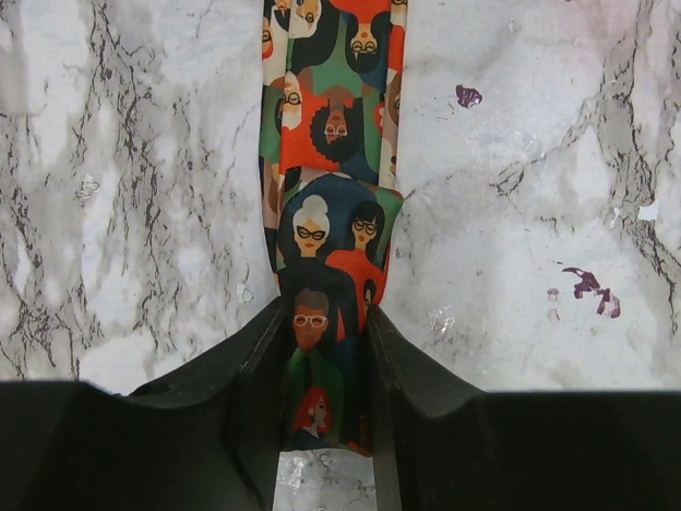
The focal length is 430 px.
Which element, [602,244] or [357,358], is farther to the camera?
[602,244]

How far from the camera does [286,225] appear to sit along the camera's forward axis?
128 millimetres

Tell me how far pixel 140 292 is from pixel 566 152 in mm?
161

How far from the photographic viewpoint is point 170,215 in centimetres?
15.5

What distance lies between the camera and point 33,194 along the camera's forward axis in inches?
6.17

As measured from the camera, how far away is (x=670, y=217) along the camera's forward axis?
149 mm

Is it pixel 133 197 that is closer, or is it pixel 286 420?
pixel 286 420

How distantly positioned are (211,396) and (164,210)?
10.6cm

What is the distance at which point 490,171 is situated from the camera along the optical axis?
0.496 feet

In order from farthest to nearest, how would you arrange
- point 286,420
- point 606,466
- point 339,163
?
point 339,163 > point 286,420 > point 606,466

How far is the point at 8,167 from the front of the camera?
0.515 feet

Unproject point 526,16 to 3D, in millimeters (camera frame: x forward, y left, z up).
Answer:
(150, -66, 85)

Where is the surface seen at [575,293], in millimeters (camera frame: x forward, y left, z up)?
(150, -84, -13)

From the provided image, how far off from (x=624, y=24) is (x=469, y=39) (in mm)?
55

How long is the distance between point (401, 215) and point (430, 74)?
51 millimetres

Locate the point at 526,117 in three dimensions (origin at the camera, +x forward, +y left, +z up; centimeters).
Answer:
(15.1, -6.6, 4.9)

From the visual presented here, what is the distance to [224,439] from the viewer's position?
0.062m

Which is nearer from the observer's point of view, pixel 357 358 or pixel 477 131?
pixel 357 358

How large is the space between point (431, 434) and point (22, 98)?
7.30 inches

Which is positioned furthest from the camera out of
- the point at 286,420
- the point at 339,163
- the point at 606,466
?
the point at 339,163

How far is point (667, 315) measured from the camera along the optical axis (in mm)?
149

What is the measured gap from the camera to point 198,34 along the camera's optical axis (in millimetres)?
154

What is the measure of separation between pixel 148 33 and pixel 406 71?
9.4 cm
